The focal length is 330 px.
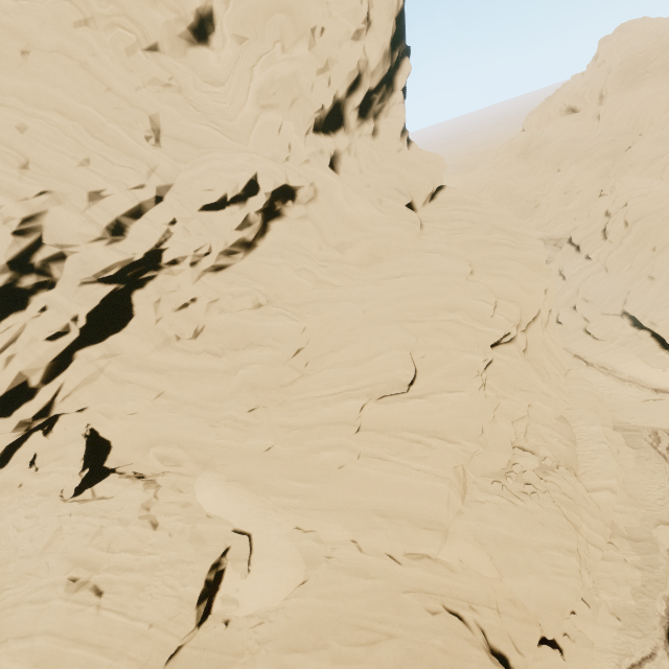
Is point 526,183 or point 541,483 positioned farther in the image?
point 526,183

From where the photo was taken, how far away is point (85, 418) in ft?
63.7

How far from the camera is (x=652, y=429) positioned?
28.2m

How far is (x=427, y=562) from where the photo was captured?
49.0ft

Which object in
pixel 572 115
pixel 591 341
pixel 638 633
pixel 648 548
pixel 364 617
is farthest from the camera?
pixel 572 115

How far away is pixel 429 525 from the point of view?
1578 cm

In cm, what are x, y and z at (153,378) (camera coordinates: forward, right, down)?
(1981, -1074, 263)

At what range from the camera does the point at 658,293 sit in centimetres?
3416

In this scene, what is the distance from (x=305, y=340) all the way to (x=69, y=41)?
22036 millimetres

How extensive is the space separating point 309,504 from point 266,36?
26321 millimetres

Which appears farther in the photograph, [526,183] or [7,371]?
[526,183]

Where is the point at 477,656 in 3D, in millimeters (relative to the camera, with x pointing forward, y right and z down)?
(12758, 5442, 12299)

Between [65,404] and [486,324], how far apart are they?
80.7 ft

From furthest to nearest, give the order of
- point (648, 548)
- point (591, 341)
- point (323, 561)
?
point (591, 341), point (648, 548), point (323, 561)

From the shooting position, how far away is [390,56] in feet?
73.3

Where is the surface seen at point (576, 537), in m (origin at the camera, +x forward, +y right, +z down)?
(16.97, 12.28, 10.31)

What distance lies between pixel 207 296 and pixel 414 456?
15078 millimetres

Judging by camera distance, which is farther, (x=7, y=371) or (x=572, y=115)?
(x=572, y=115)

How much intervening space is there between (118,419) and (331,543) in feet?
45.2

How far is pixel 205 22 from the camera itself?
21484 millimetres

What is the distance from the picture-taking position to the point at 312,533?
15602mm

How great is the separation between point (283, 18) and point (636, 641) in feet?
122

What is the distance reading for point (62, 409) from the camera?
62.4ft
